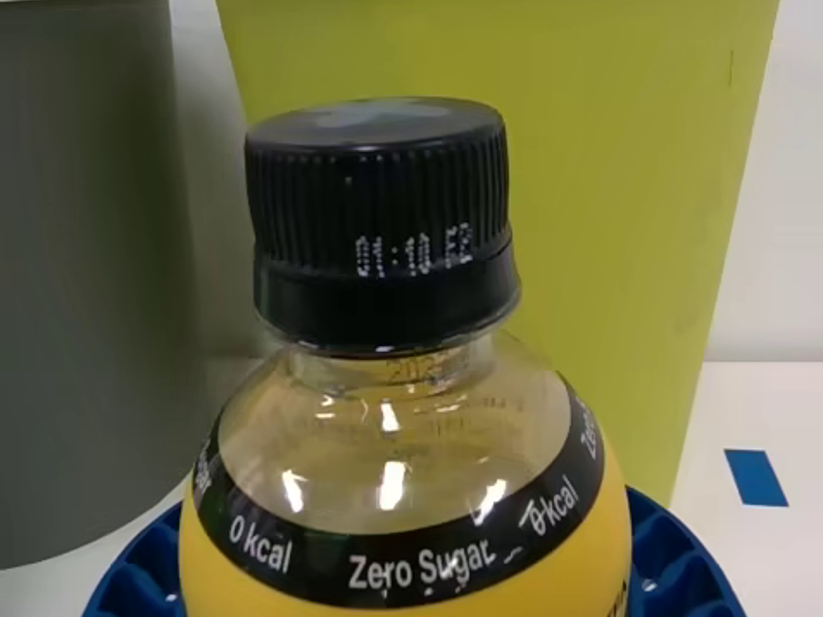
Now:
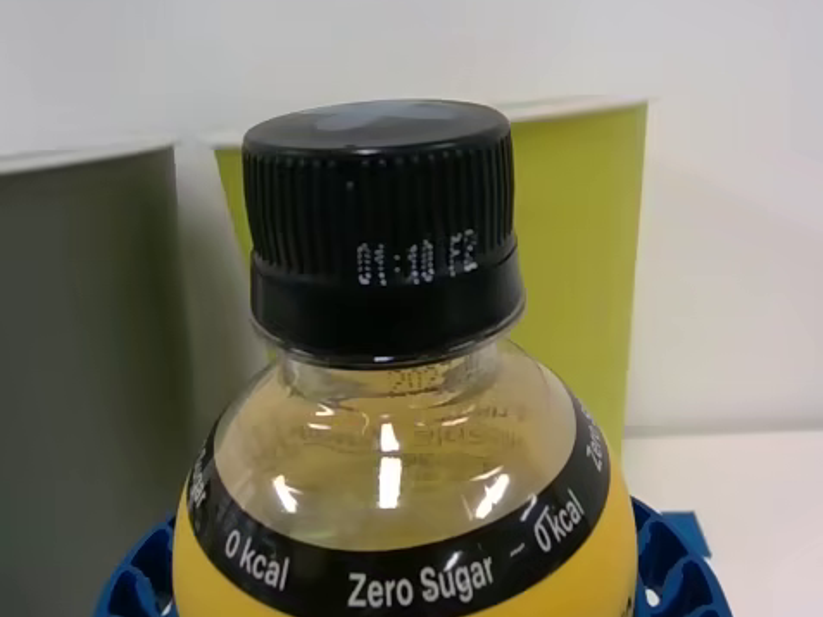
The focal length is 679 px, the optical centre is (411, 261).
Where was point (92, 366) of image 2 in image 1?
[67, 248]
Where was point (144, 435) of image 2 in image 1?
[134, 330]
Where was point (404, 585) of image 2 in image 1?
moved
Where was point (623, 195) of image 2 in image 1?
[758, 46]
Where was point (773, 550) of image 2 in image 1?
out of view
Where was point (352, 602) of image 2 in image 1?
moved
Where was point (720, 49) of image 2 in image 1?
out of view
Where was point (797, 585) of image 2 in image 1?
out of view
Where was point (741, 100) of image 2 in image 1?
out of view
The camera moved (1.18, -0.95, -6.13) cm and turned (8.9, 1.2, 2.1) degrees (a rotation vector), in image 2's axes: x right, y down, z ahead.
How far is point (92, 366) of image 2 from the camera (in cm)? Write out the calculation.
In image 1: (67, 248)
Lens distortion: small
With the camera's turn undone = (67, 248) rotated by (-8.9, -1.2, -2.1) degrees = (47, 368)
Parallax in x = 47 - 92 = -45 px
Pixels from centre = 47 - 411 = -364 px
Depth = (focal length × move right - pixels from centre × move ahead) / parallax = (679 × 1.18 - (-364) × (-6.13)) / (-45) = (801.22 - 2231.32) / (-45) = -1430.1 / (-45) = 31.8 cm
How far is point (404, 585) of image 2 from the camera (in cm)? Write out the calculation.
In image 1: it moved, so can't triangulate
Estimated depth ≈ 8.0 cm
